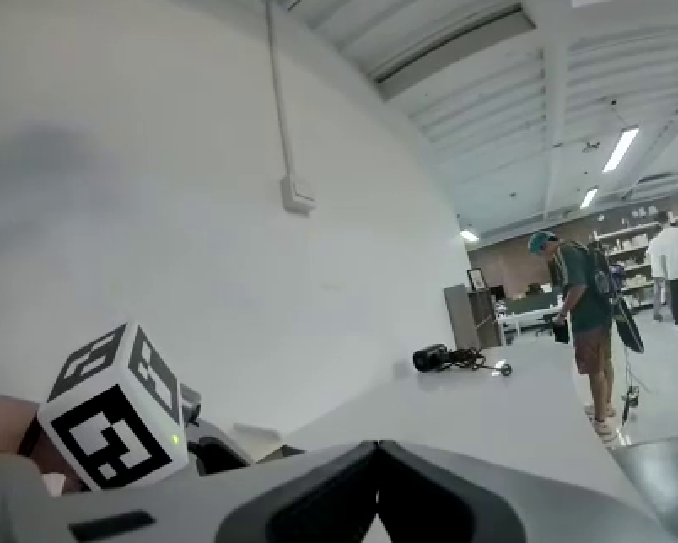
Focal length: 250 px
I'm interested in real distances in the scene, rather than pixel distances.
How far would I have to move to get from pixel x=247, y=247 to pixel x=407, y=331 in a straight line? 27.4 in
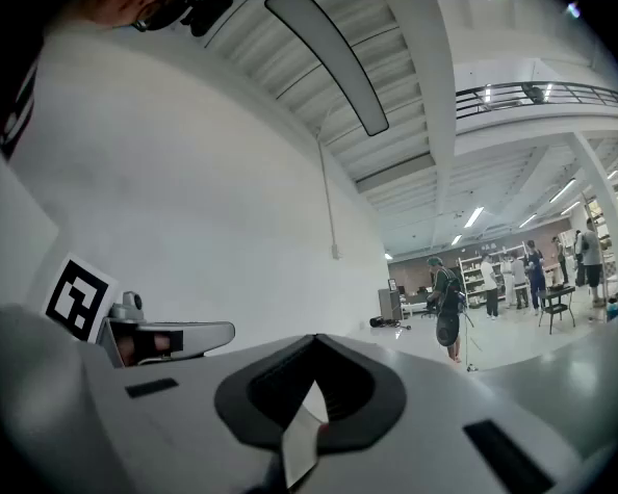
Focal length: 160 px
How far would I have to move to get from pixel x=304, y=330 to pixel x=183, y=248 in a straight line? 23.1 in
